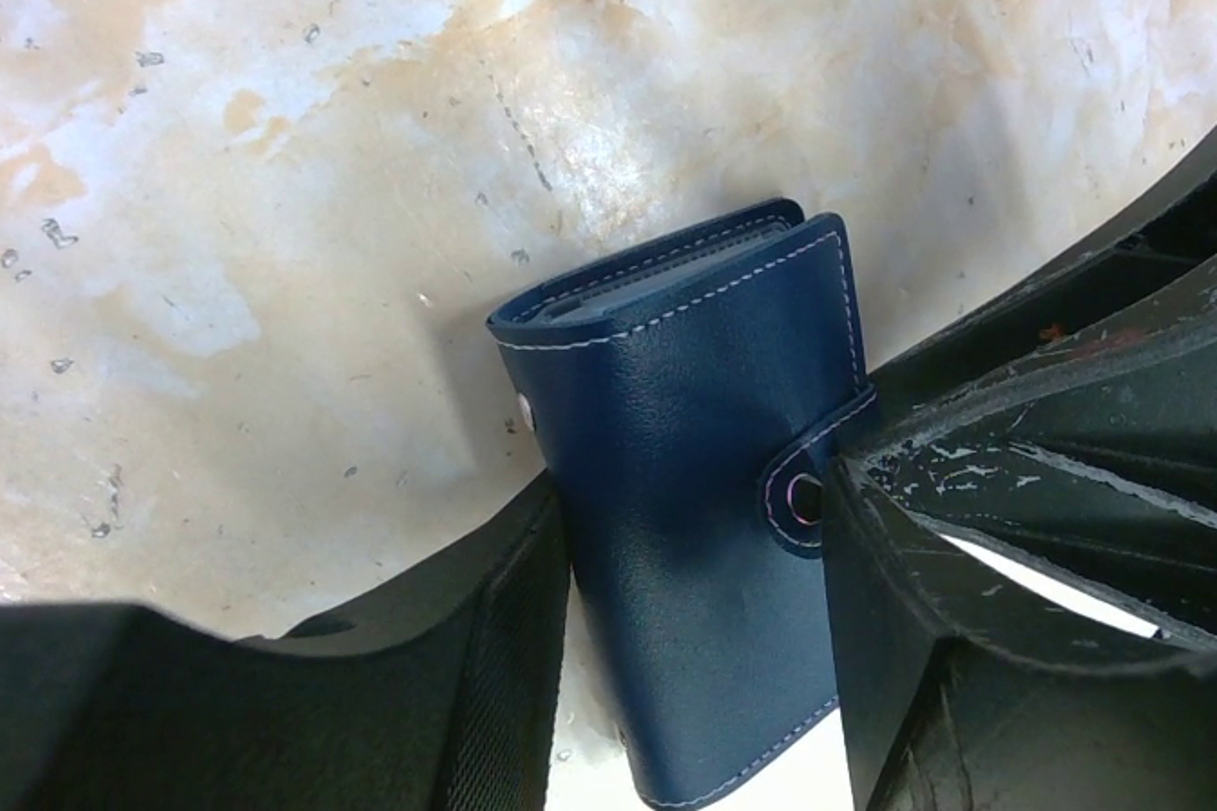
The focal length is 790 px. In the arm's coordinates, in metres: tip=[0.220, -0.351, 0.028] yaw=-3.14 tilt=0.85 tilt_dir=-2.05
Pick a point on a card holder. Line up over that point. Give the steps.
Card holder: at (683, 350)
Where the gripper would land: (704, 478)
Error right in the image ≈ -0.010 m
Error up in the image ≈ 0.026 m
Image right, in the arm's axes = (cos(yaw), sin(yaw)) = (cos(-3.14), sin(-3.14)) = (-1.000, -0.002)
Image up, in the arm's axes = (-sin(yaw), cos(yaw)) = (0.002, -1.000)
Move = error right · image right + error up · image up = -0.010 · (-1.000, -0.002) + 0.026 · (0.002, -1.000) = (0.010, -0.026) m
Target = tip + move = (0.220, -0.351) + (0.010, -0.026) = (0.230, -0.377) m
Distance to move = √(0.010² + (-0.026)²) = 0.028 m
Lined up before moving (within 0.02 m)? 0.028 ≥ 0.02, so no
